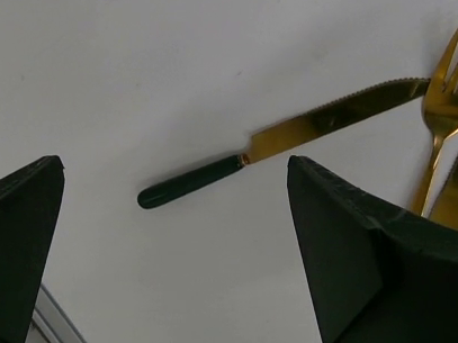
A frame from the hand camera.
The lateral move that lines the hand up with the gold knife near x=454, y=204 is 14 centimeters to the right.
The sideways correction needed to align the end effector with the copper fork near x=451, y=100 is 13 centimeters to the right.
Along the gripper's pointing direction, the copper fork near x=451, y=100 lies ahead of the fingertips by 6 centimeters.
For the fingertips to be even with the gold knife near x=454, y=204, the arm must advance 3 centimeters.
